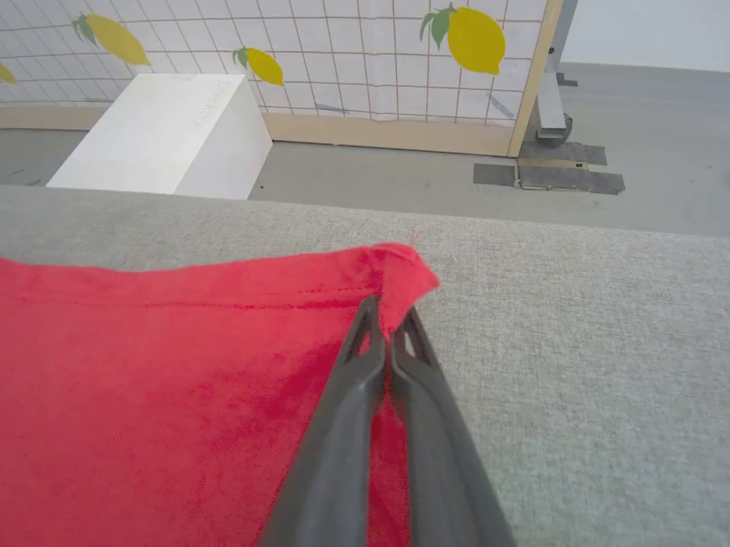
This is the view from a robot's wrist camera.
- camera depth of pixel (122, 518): 11.5 cm
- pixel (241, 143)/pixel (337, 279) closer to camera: pixel (337, 279)
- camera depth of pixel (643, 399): 12.4 cm
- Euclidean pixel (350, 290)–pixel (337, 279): 0.9 cm
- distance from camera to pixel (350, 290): 15.0 cm
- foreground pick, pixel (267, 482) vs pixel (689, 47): pixel (267, 482)
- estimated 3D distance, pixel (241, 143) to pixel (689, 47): 79.9 cm
